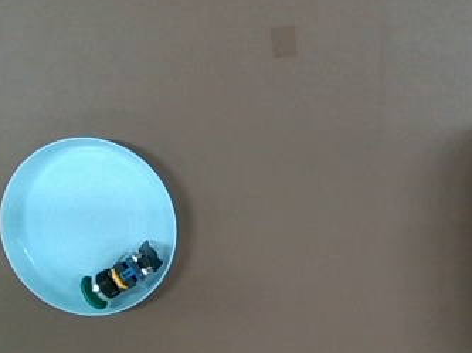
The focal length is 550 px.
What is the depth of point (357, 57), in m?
0.529
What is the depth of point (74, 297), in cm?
57.4
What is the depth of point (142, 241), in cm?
56.8
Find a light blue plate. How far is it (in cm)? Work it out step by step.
Location: (81, 204)
Edge pixels: (0, 226), (176, 226)
Size in pixels = 176 − 0 = 176 px
True size ≈ 18.3 cm
Depth = focal length × true size / size in pixels = 550 × 18.3 / 176 = 57.2 cm
